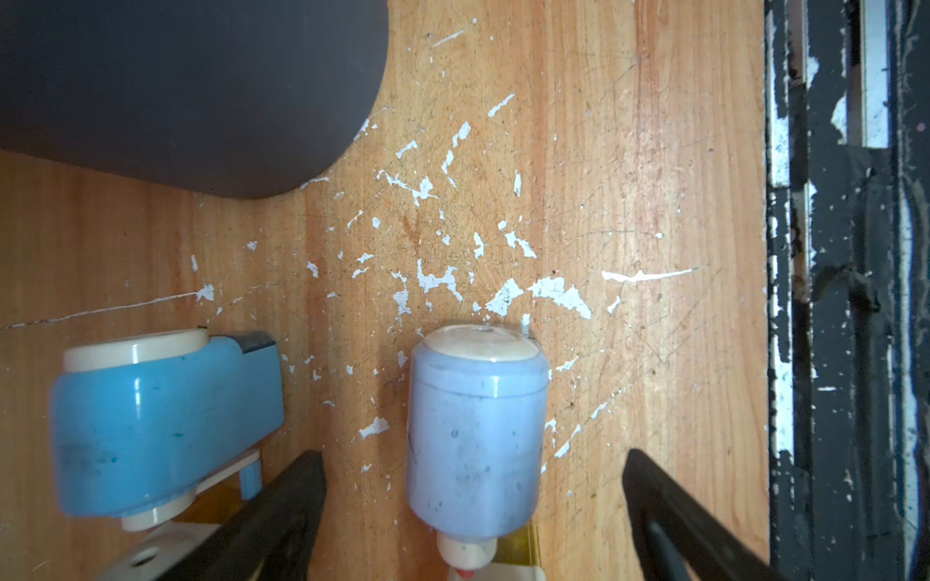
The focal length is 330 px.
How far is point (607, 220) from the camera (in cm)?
19.0
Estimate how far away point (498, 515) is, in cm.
12.4
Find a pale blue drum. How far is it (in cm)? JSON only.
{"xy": [476, 437], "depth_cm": 12.1}
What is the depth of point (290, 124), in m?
0.146
